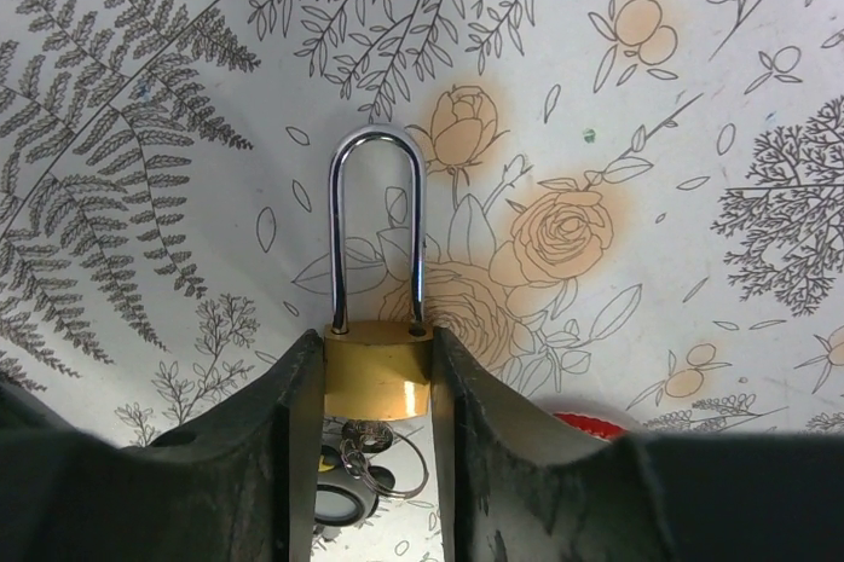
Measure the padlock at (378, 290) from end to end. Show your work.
Real size ≈ 7.8 cm
Endpoints: (378, 126), (378, 419)
Size in the image = 419 - 126 = 293 px
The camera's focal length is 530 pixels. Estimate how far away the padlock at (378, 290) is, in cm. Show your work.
Distance = focal length * real size / size in the image = 530 * 7.8 / 293 = 14.1 cm
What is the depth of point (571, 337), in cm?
15.3
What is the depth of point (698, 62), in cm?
12.0
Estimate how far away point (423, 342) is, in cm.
14.0
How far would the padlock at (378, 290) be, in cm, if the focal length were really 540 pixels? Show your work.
Distance = focal length * real size / size in the image = 540 * 7.8 / 293 = 14.4 cm
